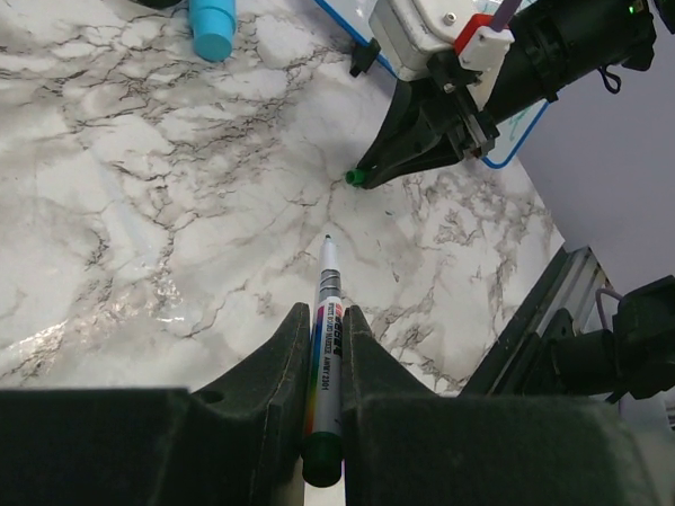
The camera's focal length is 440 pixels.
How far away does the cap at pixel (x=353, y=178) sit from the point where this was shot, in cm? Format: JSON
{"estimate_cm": 36.2}
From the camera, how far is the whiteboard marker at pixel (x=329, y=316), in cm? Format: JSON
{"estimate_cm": 14.2}
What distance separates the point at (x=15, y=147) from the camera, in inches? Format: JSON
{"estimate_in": 8.2}
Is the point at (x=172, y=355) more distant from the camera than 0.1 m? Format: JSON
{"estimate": true}
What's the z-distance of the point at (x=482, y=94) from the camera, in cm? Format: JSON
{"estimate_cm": 25.2}
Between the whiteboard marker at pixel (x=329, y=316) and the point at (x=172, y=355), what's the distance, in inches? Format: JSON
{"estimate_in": 4.5}
